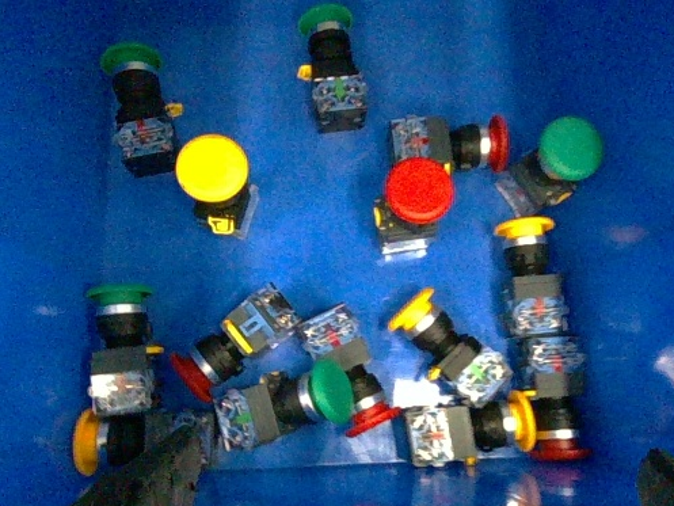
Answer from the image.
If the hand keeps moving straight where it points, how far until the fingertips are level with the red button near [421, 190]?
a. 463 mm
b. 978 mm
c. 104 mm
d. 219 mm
d. 219 mm
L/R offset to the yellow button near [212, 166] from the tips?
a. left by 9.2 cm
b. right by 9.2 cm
a. left by 9.2 cm
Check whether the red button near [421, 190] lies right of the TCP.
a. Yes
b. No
a. Yes
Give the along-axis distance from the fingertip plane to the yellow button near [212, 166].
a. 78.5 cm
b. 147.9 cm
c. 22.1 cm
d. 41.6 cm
c. 22.1 cm
